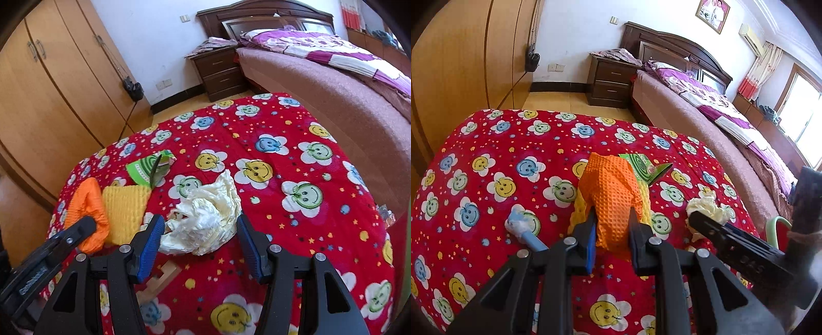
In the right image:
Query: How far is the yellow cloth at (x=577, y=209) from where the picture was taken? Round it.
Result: Approx. 0.14 m.
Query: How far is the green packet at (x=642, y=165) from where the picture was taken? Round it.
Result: Approx. 0.22 m.
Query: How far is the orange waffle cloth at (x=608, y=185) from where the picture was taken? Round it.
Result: Approx. 0.11 m.
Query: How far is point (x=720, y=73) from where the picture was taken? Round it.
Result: Approx. 1.80 m.
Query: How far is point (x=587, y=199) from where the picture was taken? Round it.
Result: Approx. 0.11 m.
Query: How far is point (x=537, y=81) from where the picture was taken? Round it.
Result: Approx. 1.41 m.
